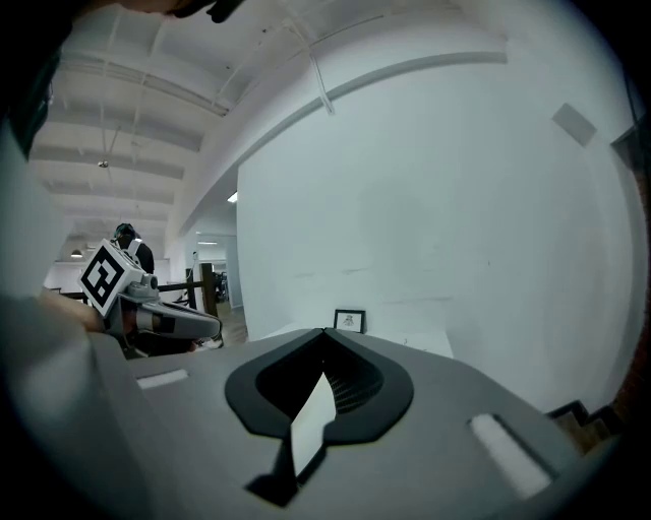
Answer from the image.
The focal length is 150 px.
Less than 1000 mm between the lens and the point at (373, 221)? yes
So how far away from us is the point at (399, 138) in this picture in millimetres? approximately 554 mm
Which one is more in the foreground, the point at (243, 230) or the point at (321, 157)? the point at (321, 157)
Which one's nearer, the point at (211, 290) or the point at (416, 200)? the point at (416, 200)
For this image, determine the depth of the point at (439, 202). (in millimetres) approximately 494 mm
